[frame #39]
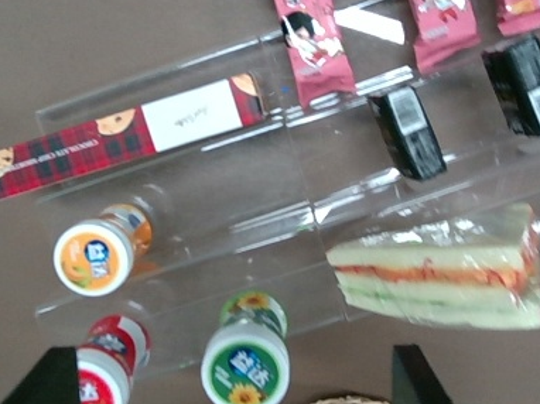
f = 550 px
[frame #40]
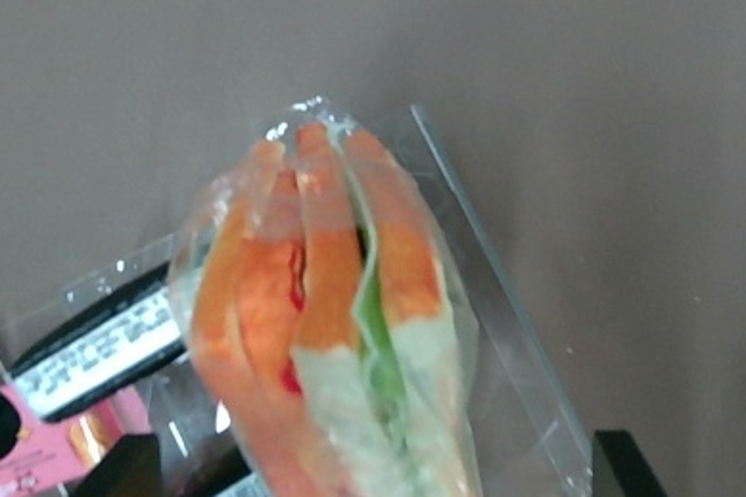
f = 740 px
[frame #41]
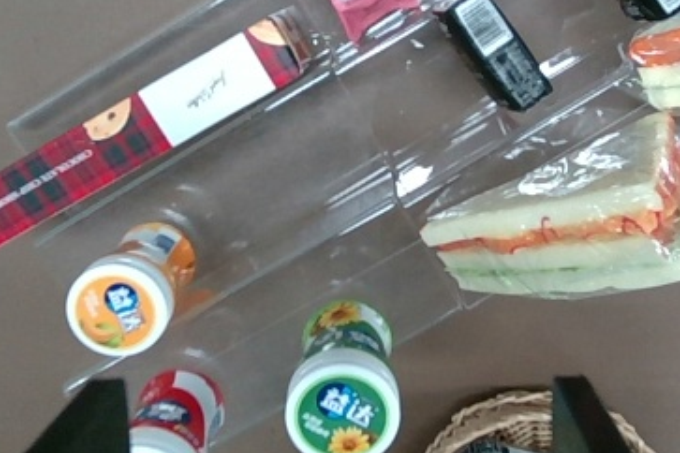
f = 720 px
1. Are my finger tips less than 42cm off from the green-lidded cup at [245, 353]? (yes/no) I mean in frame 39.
Yes.
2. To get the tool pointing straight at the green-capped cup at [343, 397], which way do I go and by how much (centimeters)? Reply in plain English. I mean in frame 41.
The horizontal and vertical correction to target the green-capped cup at [343, 397] is 1.4cm to the left and 9.3cm down.
